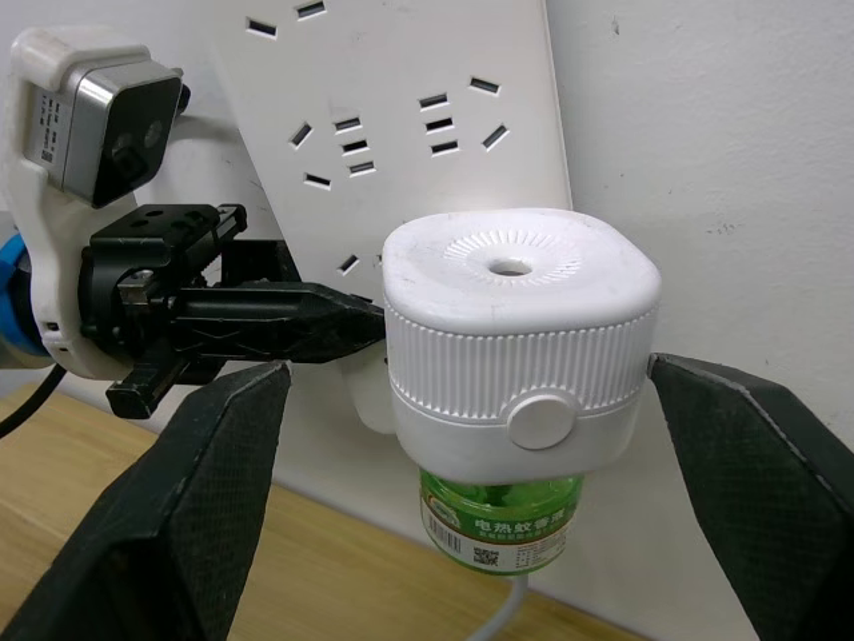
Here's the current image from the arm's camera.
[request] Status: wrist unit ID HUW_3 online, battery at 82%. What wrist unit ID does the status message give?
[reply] HUW_3
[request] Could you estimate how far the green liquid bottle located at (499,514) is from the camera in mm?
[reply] 125 millimetres
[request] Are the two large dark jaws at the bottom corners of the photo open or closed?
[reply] Open
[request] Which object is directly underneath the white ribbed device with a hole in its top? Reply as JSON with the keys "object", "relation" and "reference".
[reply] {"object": "green bottle", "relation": "under", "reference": "white ribbed device"}
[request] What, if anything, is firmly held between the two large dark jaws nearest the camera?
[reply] They do not appear to be firmly holding anything.
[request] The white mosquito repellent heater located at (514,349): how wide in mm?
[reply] 51 millimetres
